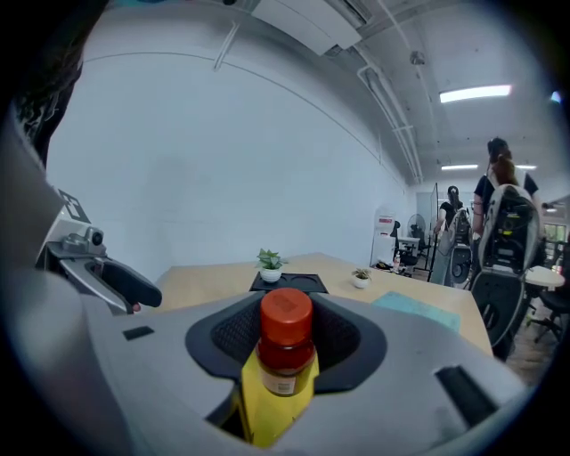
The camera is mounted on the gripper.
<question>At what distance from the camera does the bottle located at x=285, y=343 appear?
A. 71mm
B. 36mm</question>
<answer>A</answer>
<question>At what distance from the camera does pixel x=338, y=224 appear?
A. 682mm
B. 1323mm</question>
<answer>B</answer>
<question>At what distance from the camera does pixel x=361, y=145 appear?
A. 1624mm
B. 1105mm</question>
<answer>A</answer>
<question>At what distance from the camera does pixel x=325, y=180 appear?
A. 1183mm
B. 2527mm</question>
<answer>A</answer>
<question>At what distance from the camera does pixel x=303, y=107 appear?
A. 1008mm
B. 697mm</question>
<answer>A</answer>
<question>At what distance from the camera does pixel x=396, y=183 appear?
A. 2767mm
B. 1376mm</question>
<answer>A</answer>
